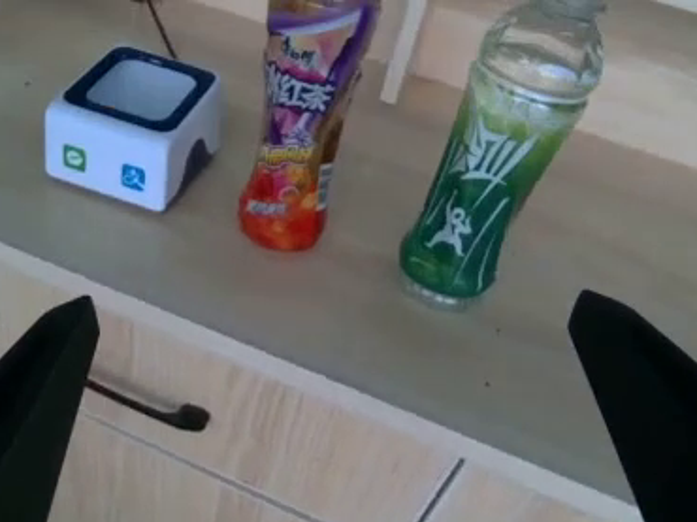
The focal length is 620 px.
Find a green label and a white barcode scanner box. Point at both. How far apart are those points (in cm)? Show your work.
Green label: pixel (490, 155), depth ≈ 33.4 cm
White barcode scanner box: pixel (130, 129), depth ≈ 40.8 cm
Gap in the image plane ≈ 21.8 cm
Depth gap = 40.8 - 33.4 = 7.4 cm
Distance = sqrt(gap in the image plane^2 + depth gap^2) = sqrt(21.8^2 + 7.4^2) = 23.0 cm
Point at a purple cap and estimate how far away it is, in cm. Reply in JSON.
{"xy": [300, 125], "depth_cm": 36.8}
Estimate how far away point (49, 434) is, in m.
0.098
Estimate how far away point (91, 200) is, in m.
0.455
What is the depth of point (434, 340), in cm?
41.4
